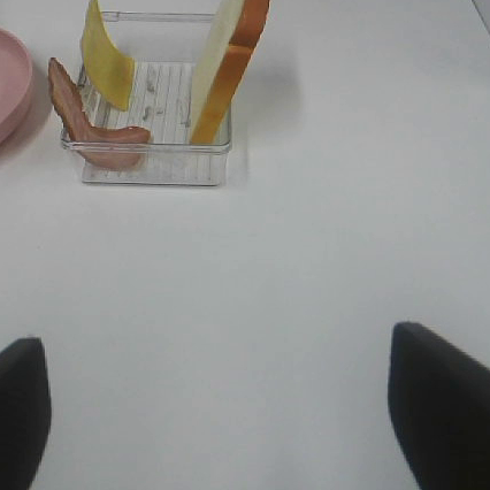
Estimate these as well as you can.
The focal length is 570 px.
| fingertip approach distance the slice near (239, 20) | 34.2 centimeters |
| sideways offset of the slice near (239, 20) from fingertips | right: 2.8 centimeters |
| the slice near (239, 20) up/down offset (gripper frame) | up: 5.9 centimeters |
